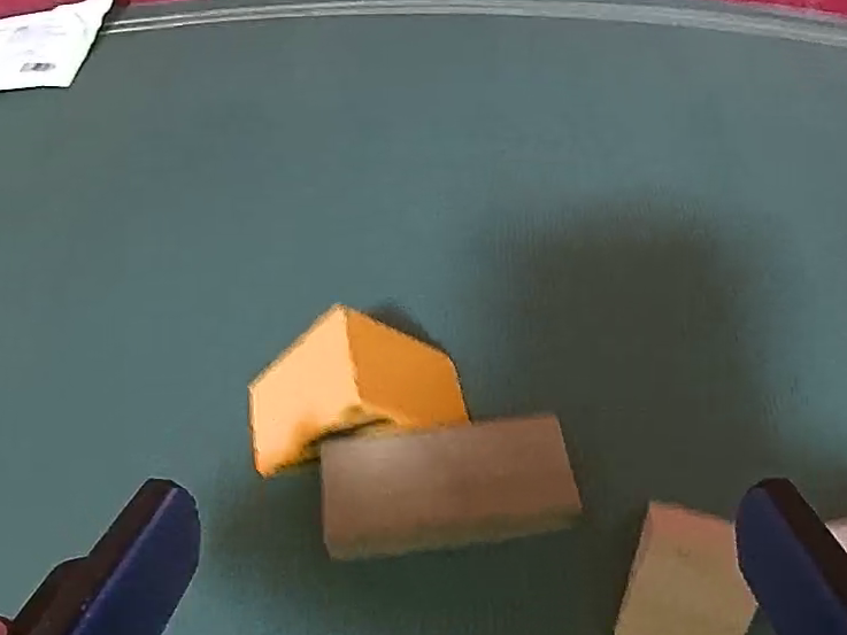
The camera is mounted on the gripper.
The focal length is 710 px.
Determine whether the tan block is wider than 0.06 metres.
(A) Yes
(B) No
B
Which sits further from the lens, the tan block or the desk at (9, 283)?
(A) the desk
(B) the tan block
A
For the log: distance between the desk and the tan block at (448, 503)?
(A) 0.39 metres
(B) 0.18 metres
(C) 0.27 metres
(D) 0.57 metres
B
How much does the tan block measure along its longest side?
(A) 0.06 metres
(B) 0.02 metres
(C) 0.03 metres
A
